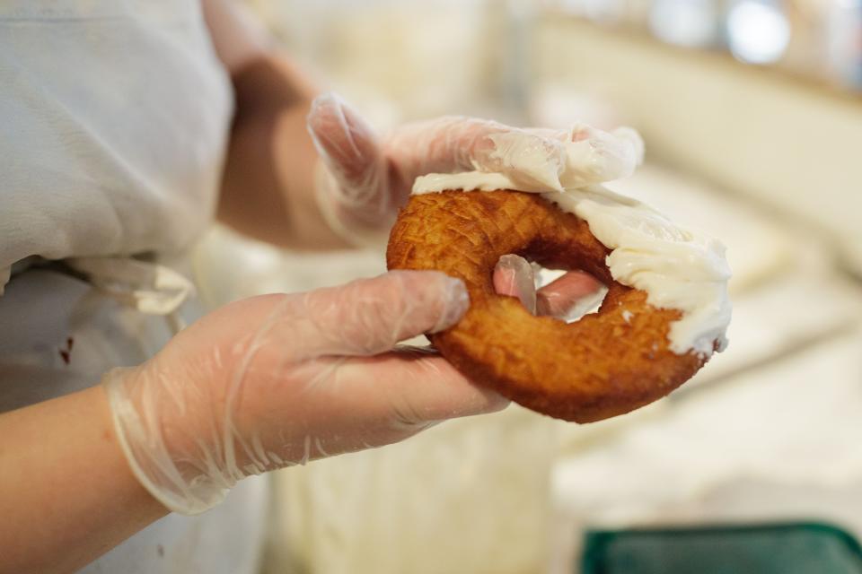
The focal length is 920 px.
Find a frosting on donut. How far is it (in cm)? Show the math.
Location: (618, 225)
Edge pixels: (491, 136), (728, 308)
Size in the image = √((728 - 491)² + (308 - 136)²) = 293 px
True size ≈ 10.3 cm
Distance = focal length · true size / size in the image = 920 · 10.3 / 293 = 32.3 cm
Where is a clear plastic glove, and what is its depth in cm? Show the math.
Location: (297, 384)
Edge pixels: (121, 441), (588, 287)
Size in the image = √((588 - 121)² + (441 - 287)²) = 492 px
True size ≈ 15.7 cm
Distance = focal length · true size / size in the image = 920 · 15.7 / 492 = 29.4 cm
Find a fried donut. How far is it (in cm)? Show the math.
Location: (521, 338)
Edge pixels: (408, 204), (658, 397)
Size in the image = √((658 - 408)² + (397 - 204)²) = 316 px
True size ≈ 10.4 cm
Distance = focal length · true size / size in the image = 920 · 10.4 / 316 = 30.3 cm
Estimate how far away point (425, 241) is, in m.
0.319
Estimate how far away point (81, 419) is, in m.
0.286
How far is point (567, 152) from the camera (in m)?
0.327
